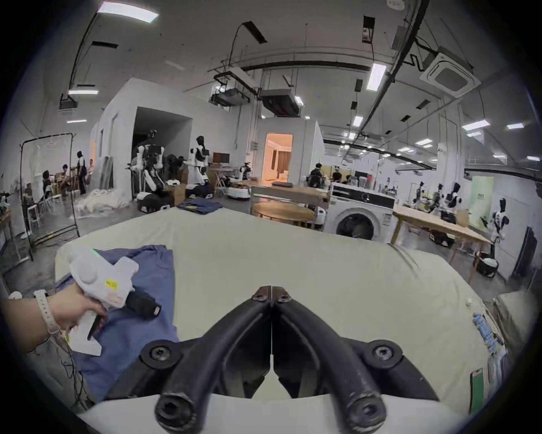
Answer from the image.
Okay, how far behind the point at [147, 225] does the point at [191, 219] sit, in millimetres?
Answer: 171 millimetres, approximately.
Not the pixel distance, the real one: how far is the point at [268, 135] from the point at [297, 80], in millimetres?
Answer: Estimated: 3056 millimetres.
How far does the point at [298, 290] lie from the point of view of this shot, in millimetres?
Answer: 440 millimetres or so.
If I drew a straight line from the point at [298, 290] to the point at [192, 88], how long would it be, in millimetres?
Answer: The distance is about 7577 millimetres.
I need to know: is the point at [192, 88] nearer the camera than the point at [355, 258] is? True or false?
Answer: False
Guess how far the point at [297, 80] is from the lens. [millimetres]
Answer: It's about 5401 millimetres away.
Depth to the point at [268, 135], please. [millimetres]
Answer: I'd say 6170 millimetres.
